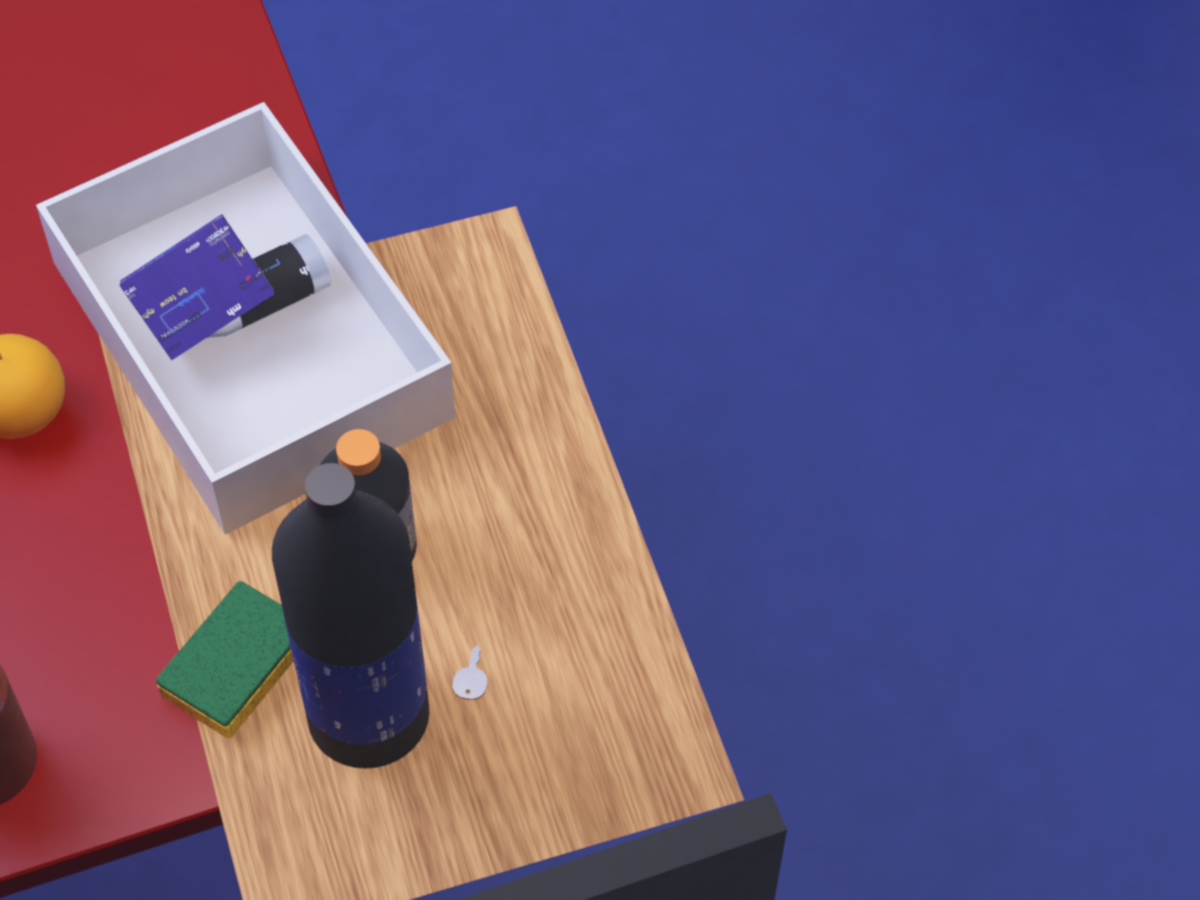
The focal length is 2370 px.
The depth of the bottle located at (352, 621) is 1.50 m.
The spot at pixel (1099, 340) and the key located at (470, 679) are 1.44 m apart.
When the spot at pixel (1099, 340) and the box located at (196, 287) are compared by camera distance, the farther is the spot at pixel (1099, 340).
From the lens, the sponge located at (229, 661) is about 1.69 m away.
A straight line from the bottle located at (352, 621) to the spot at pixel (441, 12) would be 1.86 m long.
